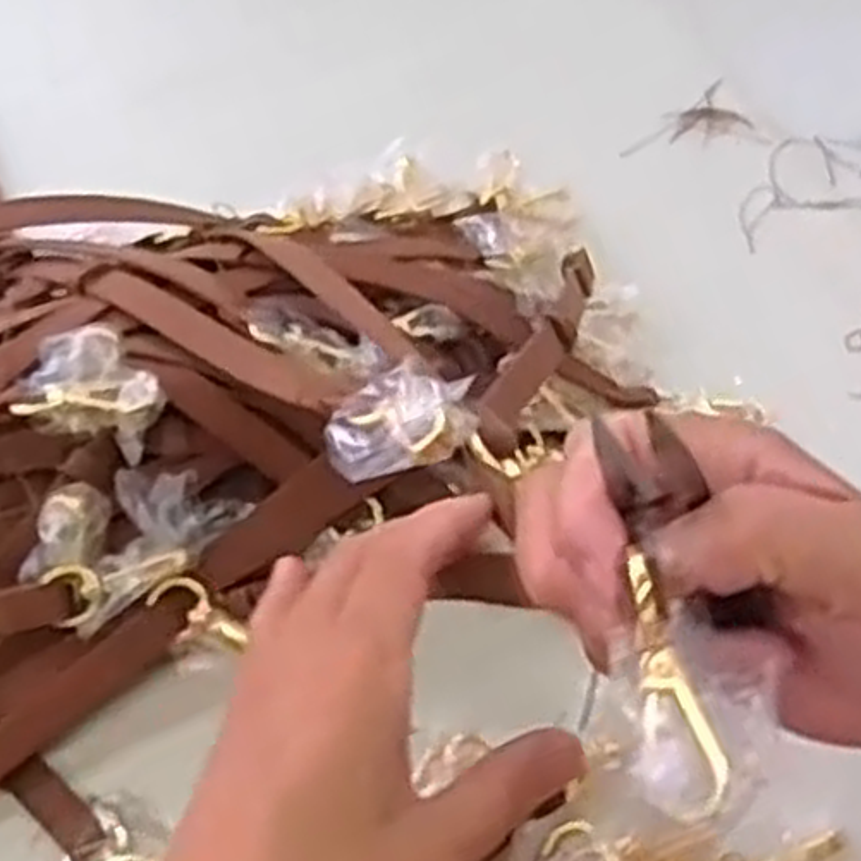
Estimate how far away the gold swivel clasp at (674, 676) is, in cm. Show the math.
Edges: (626, 557), (724, 803)
Real span ~ 5.5 cm
Span in pixels = sqrt((724 - 626)**2 + (803 - 557)**2) = 265 px
Focal length ~ 1260 px
Distance = focal length * real span / span in pixels = 1260 * 5.5 / 265 = 26.2 cm
